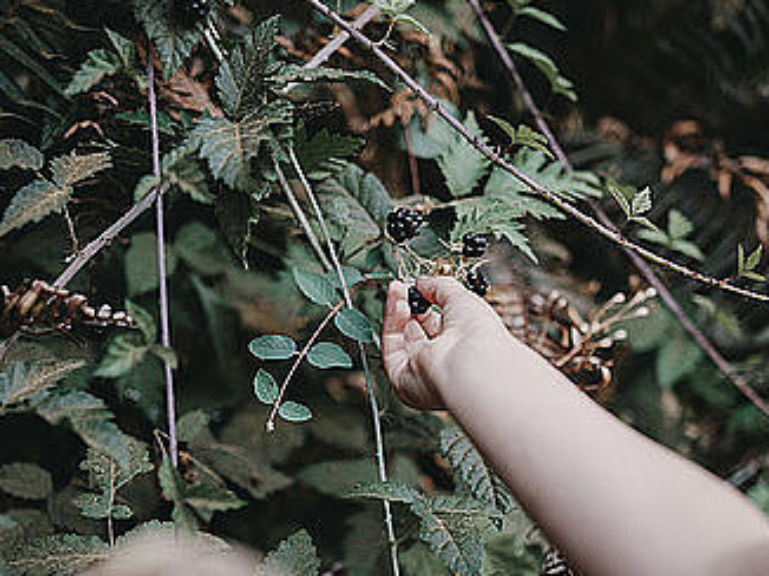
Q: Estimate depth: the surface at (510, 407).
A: Maybe 32.5 in.
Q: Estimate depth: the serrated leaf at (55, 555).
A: Maybe 33.2 in.
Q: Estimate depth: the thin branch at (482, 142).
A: Maybe 39.3 in.
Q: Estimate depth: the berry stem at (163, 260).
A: Maybe 37.4 in.
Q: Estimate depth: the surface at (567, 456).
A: Maybe 31.2 in.
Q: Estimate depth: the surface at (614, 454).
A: Maybe 31.0 in.
